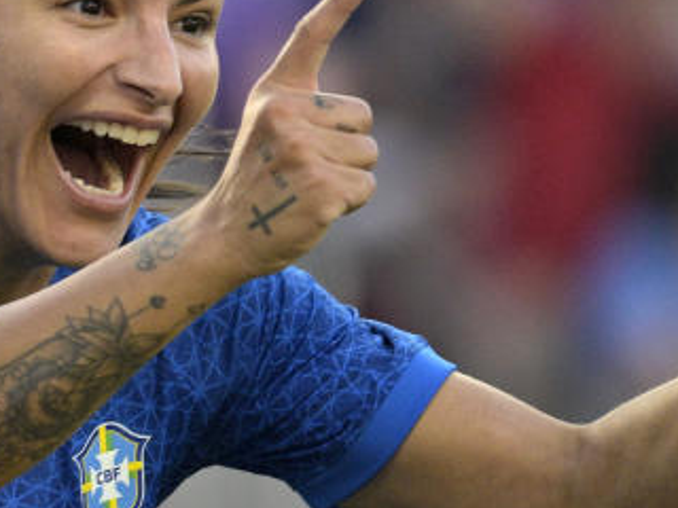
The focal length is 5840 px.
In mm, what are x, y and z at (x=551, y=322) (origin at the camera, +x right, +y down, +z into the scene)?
(674, 218, 18537)

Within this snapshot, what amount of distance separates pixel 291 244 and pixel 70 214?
140 cm

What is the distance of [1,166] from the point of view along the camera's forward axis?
26.2ft

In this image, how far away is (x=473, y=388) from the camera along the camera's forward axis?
8880 millimetres

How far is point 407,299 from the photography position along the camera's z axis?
18.1m

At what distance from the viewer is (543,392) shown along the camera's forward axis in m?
18.0

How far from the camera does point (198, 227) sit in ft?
22.0

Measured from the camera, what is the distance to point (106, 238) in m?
8.03

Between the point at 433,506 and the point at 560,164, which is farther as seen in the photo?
the point at 560,164

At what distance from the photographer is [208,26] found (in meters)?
7.95

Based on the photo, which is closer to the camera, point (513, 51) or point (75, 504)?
point (75, 504)

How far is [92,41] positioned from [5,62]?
182 mm

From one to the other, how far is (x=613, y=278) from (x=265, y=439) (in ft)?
32.9

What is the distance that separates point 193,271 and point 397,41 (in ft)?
41.4

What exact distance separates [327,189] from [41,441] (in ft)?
1.47

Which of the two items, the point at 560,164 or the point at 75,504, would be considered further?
the point at 560,164

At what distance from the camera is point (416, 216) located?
61.0 ft

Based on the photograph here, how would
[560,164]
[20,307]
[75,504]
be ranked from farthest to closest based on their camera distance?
[560,164] → [75,504] → [20,307]

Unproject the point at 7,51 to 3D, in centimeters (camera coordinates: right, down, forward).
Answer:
(-45, -27, 786)

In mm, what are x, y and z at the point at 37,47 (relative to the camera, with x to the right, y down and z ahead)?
(-402, -275, 7781)

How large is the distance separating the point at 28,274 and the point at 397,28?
35.8ft

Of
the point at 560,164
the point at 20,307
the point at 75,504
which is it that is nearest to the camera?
the point at 20,307

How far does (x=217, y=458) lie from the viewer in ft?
29.4
